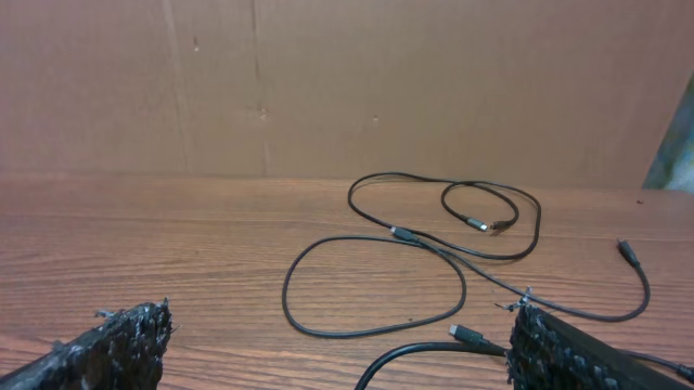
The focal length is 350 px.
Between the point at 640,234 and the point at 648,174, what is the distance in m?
0.198

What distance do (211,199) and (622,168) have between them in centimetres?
69.4

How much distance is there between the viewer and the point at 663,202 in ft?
1.831

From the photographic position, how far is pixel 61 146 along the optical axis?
65.3 centimetres

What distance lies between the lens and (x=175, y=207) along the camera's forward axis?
0.539 meters

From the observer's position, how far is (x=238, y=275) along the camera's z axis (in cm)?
39.5

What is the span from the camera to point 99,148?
25.58 inches

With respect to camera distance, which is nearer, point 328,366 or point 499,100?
point 328,366

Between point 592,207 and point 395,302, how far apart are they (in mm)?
393

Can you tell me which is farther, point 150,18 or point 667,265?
point 150,18

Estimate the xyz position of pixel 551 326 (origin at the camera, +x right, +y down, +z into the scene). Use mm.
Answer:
(48, 31, 80)

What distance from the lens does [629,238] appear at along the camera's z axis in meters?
0.463

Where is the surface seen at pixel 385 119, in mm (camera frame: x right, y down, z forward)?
(70, -124, 593)

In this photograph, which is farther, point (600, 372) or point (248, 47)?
point (248, 47)

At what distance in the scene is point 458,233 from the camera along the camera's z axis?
47.3 centimetres

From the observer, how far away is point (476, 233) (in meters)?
0.473

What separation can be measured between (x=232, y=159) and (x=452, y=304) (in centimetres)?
45.9
